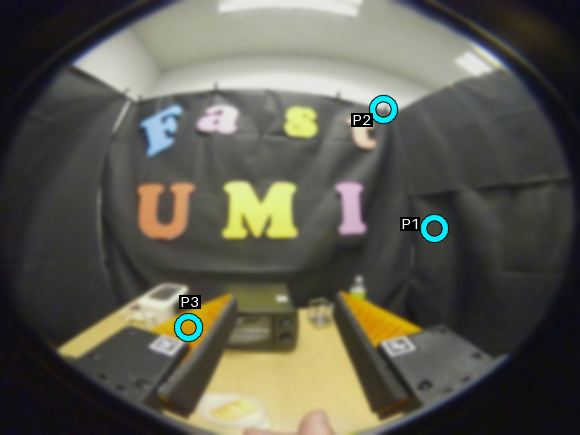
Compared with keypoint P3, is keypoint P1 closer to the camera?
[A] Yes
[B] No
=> [B] No
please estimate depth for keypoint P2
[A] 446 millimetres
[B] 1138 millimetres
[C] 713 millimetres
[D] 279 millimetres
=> [B] 1138 millimetres
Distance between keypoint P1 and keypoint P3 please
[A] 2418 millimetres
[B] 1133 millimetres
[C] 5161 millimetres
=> [B] 1133 millimetres
